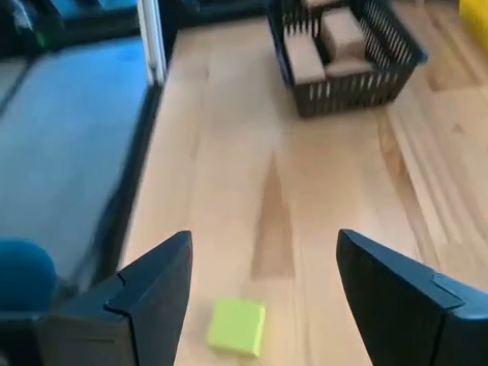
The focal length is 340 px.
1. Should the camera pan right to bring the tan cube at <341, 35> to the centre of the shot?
Yes
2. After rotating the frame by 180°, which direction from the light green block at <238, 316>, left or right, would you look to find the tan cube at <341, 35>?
Left
